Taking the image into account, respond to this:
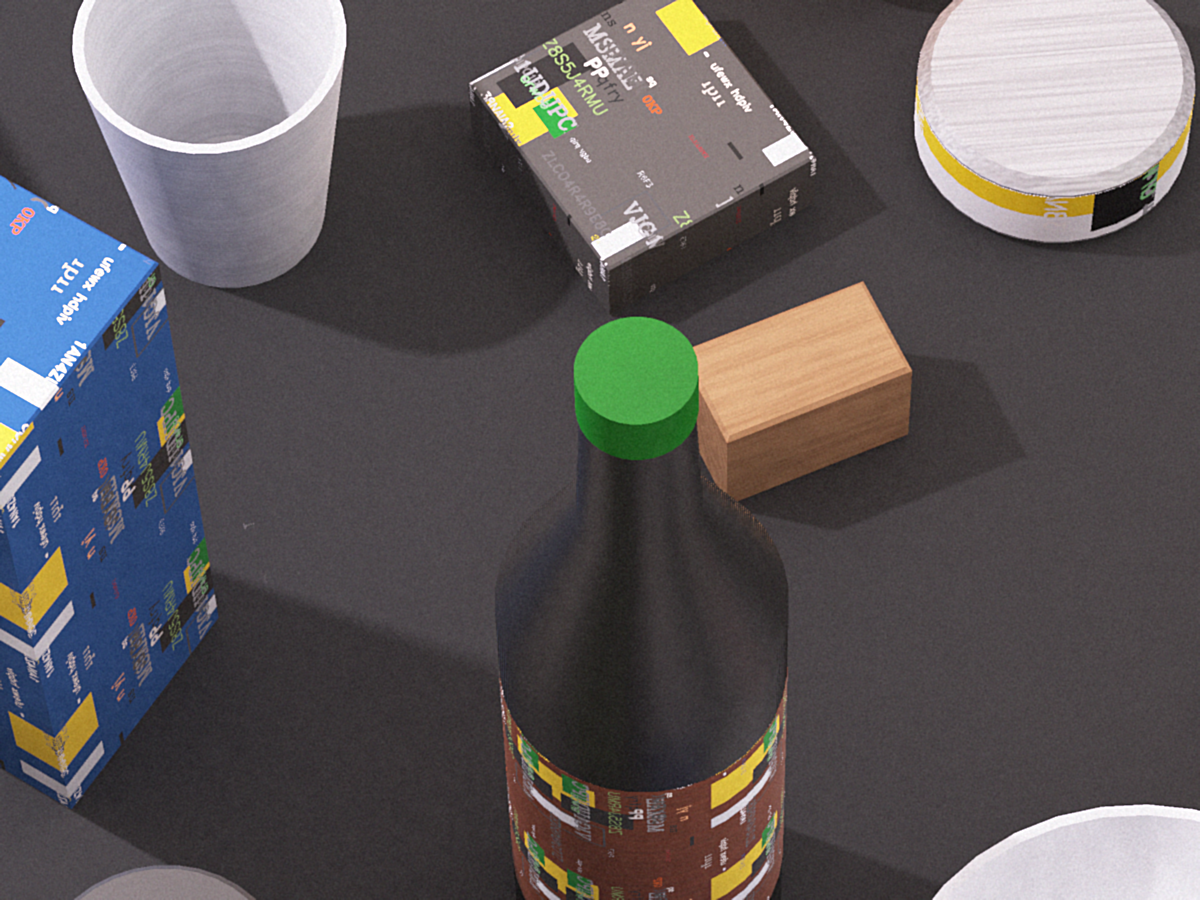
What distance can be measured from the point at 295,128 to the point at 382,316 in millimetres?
94

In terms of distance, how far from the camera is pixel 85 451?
4.755ft

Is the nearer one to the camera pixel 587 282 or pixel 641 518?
pixel 641 518

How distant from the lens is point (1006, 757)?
157.6 cm

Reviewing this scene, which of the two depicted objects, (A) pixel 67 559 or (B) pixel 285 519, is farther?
(B) pixel 285 519

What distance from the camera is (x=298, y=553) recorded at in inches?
63.56

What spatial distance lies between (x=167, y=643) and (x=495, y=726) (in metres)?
0.099

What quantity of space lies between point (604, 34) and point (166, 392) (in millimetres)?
254

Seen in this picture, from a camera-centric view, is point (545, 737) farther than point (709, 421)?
No

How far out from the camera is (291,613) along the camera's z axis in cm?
160.4

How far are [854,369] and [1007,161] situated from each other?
9.0 cm

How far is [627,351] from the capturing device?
129.7 cm

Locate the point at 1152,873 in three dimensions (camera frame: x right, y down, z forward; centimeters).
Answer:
(15.6, 12.0, 152.6)

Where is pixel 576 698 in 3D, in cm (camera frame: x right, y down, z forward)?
(-0.6, 6.3, 137.4)

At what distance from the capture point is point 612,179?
1.646m

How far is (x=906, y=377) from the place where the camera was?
5.246 ft

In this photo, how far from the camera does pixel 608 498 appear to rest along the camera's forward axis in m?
1.321
